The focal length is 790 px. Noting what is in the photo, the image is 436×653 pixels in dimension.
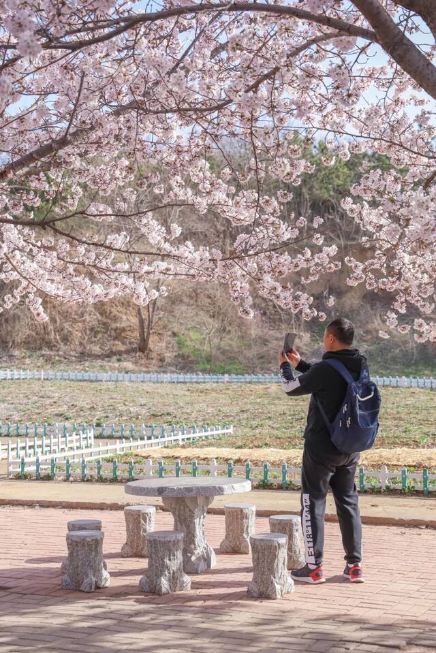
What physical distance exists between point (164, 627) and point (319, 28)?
518cm

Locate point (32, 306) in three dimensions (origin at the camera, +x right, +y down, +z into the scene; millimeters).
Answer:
(-3040, -324, 12969)

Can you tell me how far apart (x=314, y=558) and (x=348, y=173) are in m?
47.7

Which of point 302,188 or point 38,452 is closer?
point 38,452

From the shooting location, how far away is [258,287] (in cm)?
977

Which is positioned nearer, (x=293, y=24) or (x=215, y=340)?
(x=293, y=24)

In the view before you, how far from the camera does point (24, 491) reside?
11.8 m

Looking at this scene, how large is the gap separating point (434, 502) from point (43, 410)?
55.1ft

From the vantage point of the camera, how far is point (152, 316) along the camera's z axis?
4262cm

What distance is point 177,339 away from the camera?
4444 cm

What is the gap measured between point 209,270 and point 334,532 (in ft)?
11.6

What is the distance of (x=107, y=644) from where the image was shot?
4785 millimetres

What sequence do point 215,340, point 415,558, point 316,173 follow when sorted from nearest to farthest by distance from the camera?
point 415,558 < point 215,340 < point 316,173

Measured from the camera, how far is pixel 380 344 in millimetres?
43875

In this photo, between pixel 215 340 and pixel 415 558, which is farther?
pixel 215 340

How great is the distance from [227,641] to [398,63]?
3820 millimetres

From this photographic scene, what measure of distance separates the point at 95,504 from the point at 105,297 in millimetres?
3271

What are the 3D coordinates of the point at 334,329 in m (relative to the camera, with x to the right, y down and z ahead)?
(0.93, 0.03, 6.34)

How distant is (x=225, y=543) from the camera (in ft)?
25.2

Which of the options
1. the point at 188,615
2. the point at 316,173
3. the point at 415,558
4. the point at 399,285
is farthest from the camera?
the point at 316,173

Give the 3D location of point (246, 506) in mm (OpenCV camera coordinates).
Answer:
(265, 1693, 7426)

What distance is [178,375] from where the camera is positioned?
34656 mm

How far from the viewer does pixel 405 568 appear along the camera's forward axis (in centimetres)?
688
